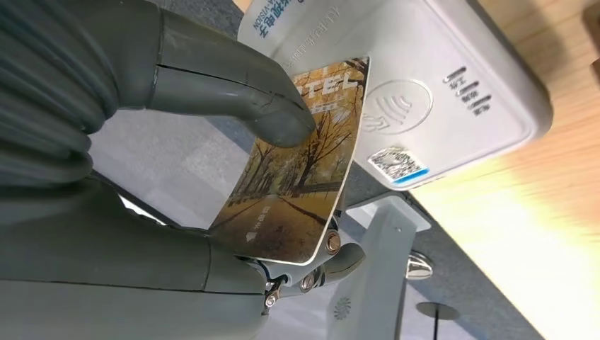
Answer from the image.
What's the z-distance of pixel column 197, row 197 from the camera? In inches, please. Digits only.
80.7
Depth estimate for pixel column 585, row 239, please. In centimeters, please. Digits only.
18.4
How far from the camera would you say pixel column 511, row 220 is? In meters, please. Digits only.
0.193
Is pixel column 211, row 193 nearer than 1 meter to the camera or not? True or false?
false
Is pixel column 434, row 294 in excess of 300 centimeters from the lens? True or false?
false
